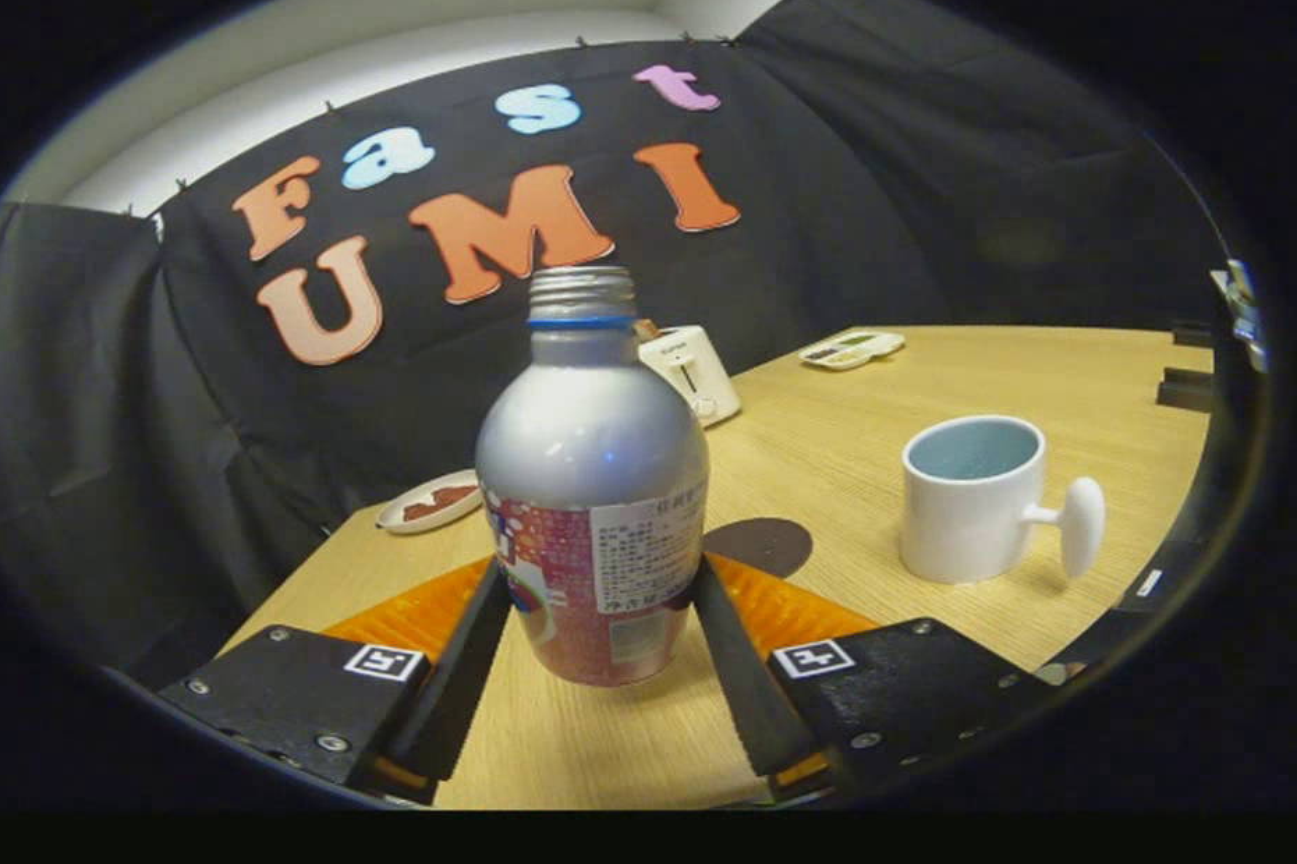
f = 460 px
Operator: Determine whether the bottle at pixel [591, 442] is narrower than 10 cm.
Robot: yep
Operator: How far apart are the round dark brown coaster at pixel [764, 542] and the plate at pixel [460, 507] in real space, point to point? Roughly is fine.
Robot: ~37 cm
